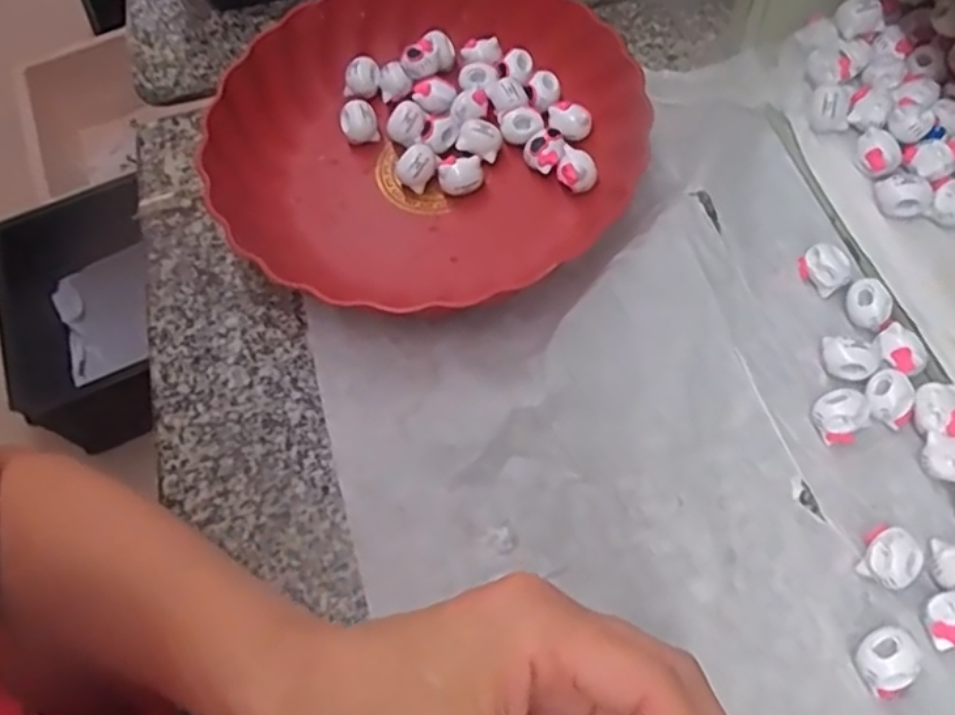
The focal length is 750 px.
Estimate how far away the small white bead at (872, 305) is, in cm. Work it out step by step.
Edges: (869, 277), (869, 331)
Actual size ≈ 2.8 cm
Apparent size = 331 − 277 = 54 px
Depth = focal length × actual size ÷ apparent size = 750 × 2.8 ÷ 54 = 38.9 cm
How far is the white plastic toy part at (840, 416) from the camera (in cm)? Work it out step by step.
Edges: (811, 416), (869, 416)
Actual size ≈ 2.8 cm
Apparent size = 869 − 811 = 58 px
Depth = focal length × actual size ÷ apparent size = 750 × 2.8 ÷ 58 = 36.2 cm
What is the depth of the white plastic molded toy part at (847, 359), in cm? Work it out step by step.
Edges: (820, 351), (880, 366)
Actual size ≈ 3.1 cm
Apparent size = √((880 − 820)² + (366 − 351)²) = 62 px
Depth = focal length × actual size ÷ apparent size = 750 × 3.1 ÷ 62 = 37.5 cm
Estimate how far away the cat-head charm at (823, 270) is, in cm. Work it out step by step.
Edges: (810, 246), (845, 287)
Actual size ≈ 2.9 cm
Apparent size = √((845 − 810)² + (287 − 246)²) = 54 px
Depth = focal length × actual size ÷ apparent size = 750 × 2.9 ÷ 54 = 40.3 cm
